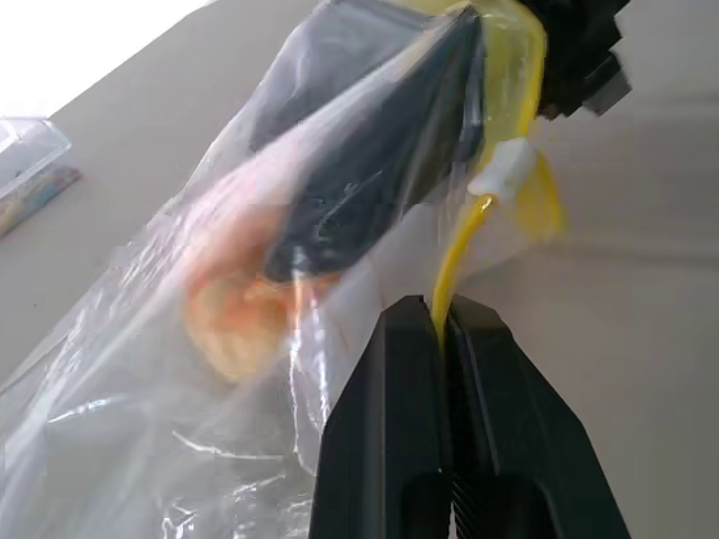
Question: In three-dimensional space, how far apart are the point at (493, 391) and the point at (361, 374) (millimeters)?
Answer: 18 millimeters

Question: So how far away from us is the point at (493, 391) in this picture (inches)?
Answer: 2.6 inches

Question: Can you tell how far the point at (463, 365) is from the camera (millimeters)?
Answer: 71 millimeters

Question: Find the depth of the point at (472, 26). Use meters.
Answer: 0.116 meters

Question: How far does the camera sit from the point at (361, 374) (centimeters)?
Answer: 7.2 centimeters

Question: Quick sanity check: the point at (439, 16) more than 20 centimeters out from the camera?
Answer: No

